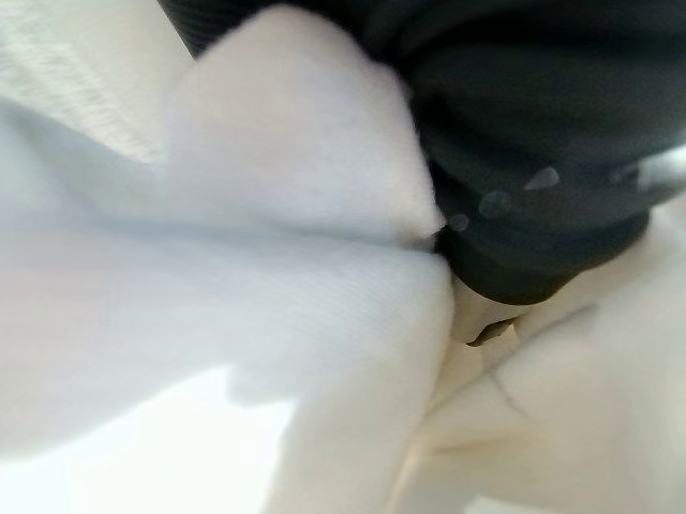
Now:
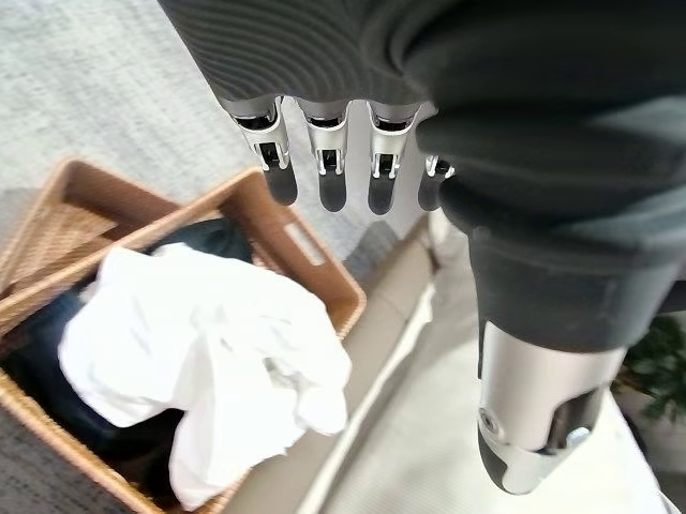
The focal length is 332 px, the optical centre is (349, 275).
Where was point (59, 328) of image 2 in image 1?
out of view
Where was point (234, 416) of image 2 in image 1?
out of view
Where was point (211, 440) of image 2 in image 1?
out of view
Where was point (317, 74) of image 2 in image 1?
moved
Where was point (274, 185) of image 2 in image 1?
moved
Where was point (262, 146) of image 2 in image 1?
moved
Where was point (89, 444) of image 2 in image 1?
out of view
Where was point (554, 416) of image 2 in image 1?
moved
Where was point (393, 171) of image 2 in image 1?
moved
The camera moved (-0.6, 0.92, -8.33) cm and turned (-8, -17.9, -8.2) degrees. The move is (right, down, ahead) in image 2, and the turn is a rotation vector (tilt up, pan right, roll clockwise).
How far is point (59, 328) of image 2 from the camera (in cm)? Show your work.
In image 1: out of view, so can't triangulate
Depth ≈ 32.3 cm
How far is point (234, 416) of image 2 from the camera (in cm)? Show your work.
In image 1: out of view, so can't triangulate
Depth ≈ 35.1 cm
